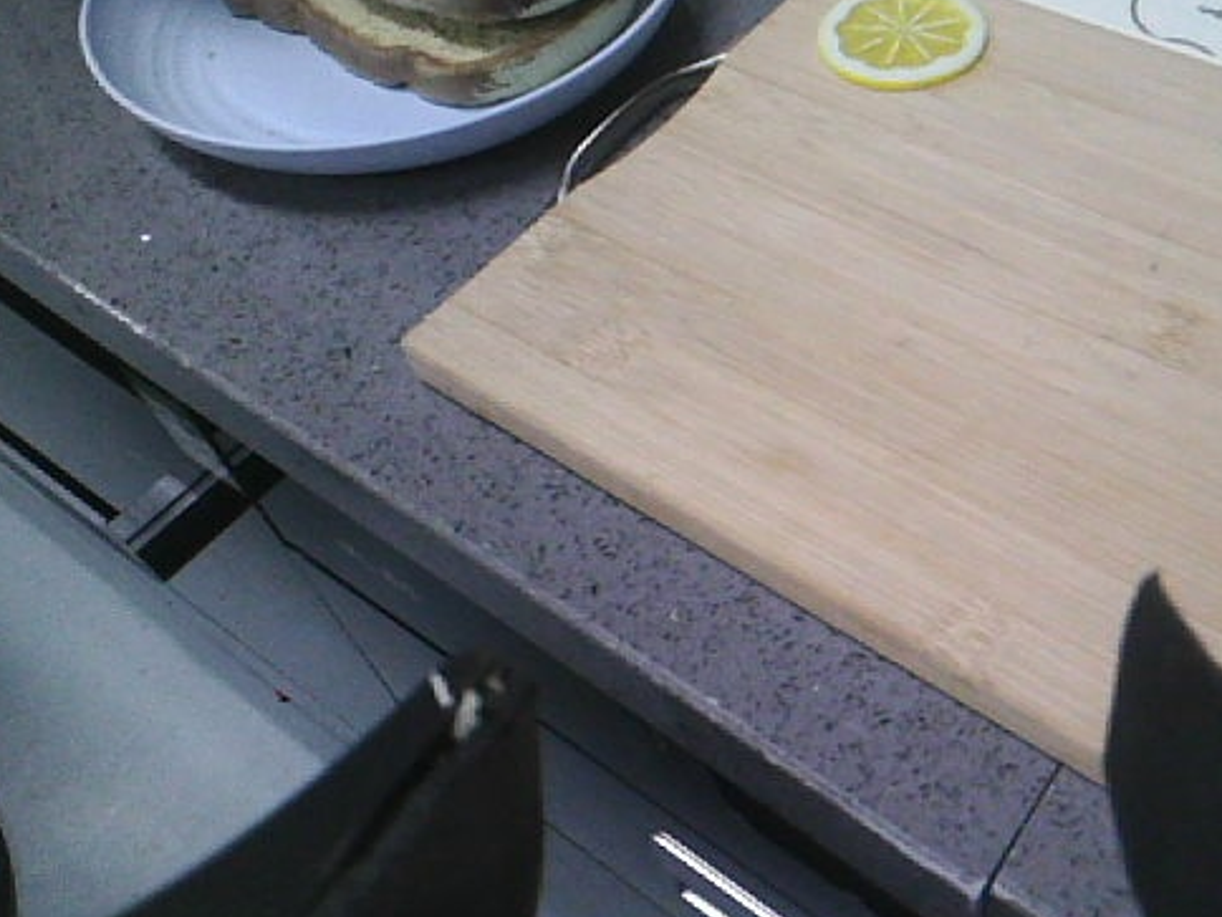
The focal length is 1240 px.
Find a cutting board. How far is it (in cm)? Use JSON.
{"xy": [1059, 324], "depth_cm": 35.2}
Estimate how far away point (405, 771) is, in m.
0.089
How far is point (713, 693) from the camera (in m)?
0.304
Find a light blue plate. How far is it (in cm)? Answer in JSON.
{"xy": [246, 92], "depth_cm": 46.4}
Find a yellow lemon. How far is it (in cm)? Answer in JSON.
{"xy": [895, 39], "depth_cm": 43.4}
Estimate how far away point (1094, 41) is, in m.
0.431
